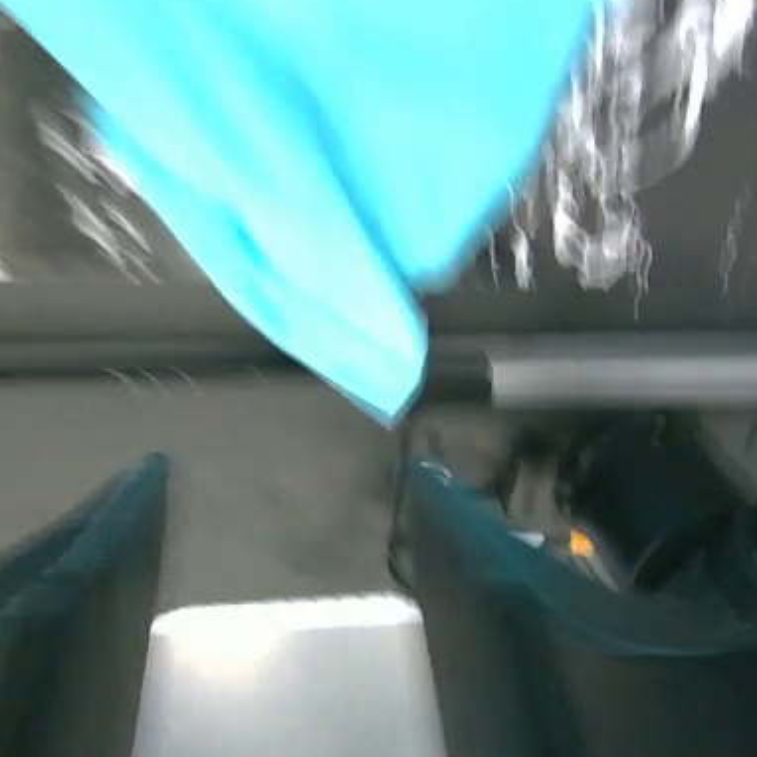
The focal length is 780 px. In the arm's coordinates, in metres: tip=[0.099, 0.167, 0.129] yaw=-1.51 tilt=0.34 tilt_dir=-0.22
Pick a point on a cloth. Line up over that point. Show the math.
Cloth: at (322, 74)
Spot straight below the gripper: (250, 243)
Error right in the picture ~ 0.023 m
Error up in the picture ~ 0.051 m
Picture right, in the arm's axes = (cos(yaw), sin(yaw)) = (cos(-1.51), sin(-1.51)) = (0.061, -0.998)
Picture up, in the arm's axes = (-sin(yaw), cos(yaw)) = (0.998, 0.061)
Move = error right * picture right + error up * picture up = 0.023 * (0.061, -0.998) + 0.051 * (0.998, 0.061) = (0.052, -0.020) m
Goal = tip + move = (0.099, 0.167) + (0.052, -0.020) = (0.151, 0.147) m
Distance to move = sqrt(0.052**2 + (-0.020)**2) = 0.056 m
Lined up before the move (within 0.02 m)? 0.056 >= 0.02, so no
